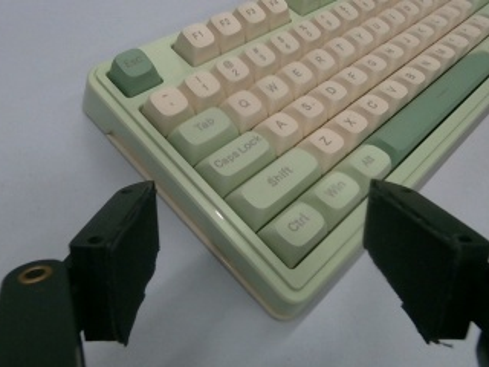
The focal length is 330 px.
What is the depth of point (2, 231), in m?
0.140
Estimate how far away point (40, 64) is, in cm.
20.1
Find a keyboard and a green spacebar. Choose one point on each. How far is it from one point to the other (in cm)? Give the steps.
Keyboard: pixel (298, 98), depth ~ 16.2 cm
Green spacebar: pixel (402, 133), depth ~ 15.5 cm
Gap across the image ~ 5.1 cm
Depth gap = 16.2 - 15.5 = 0.7 cm
Total distance = sqrt(gap across the image**2 + depth gap**2) = sqrt(5.1**2 + 0.7**2) = 5.1 cm
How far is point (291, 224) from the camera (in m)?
0.123
